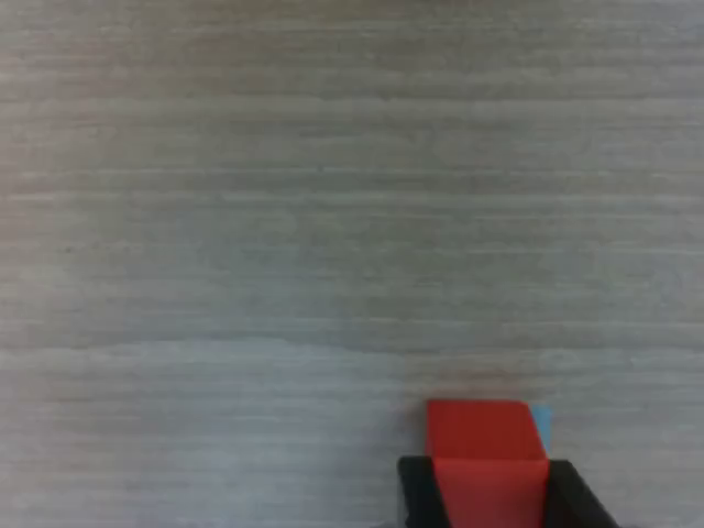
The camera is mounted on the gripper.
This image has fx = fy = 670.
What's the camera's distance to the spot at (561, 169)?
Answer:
approximately 15.0 centimeters
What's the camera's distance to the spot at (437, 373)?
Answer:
approximately 17.0 centimeters
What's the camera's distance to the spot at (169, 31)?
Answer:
approximately 14.4 centimeters
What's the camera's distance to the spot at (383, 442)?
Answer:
approximately 17.8 centimeters
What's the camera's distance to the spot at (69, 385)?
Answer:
approximately 17.7 centimeters
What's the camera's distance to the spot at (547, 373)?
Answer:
approximately 16.8 centimeters
